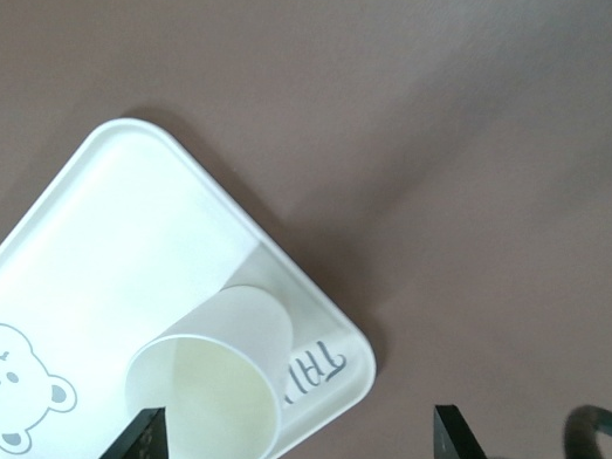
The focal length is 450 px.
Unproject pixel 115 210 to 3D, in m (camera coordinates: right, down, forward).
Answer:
(-0.114, -0.011, 0.279)

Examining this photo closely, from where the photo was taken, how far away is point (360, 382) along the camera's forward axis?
276mm

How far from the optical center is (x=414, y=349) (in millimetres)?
273

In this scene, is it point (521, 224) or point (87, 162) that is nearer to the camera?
point (521, 224)

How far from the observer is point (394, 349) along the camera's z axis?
0.904ft

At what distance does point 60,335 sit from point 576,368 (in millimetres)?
335

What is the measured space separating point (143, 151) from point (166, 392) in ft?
0.439

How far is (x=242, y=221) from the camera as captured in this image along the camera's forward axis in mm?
267

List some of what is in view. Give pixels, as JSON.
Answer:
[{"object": "cup", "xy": [204, 405]}]

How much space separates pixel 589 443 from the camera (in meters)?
0.102

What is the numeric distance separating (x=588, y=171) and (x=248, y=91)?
18.5cm

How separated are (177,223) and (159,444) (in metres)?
0.152

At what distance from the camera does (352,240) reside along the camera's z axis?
0.262m

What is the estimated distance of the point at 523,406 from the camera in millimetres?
271

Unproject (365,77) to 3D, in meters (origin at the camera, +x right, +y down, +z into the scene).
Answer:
(0.031, -0.079, 0.238)

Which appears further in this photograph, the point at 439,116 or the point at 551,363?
the point at 551,363

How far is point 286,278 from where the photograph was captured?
0.271 m
